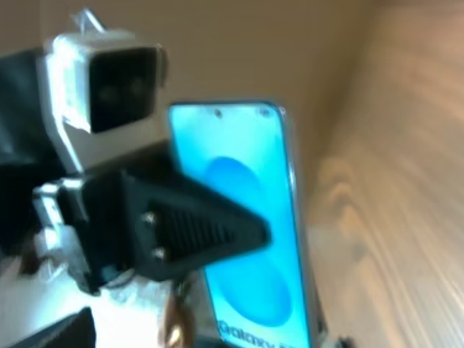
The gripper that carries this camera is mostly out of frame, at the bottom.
the phone offset from gripper (L/R) (centimeters; positive means right) = -2.4
vertical error from the gripper's centerline to the phone, wrist view (centimeters; positive means down) = -1.3
end effector to the phone axial (centimeters) = 8.9
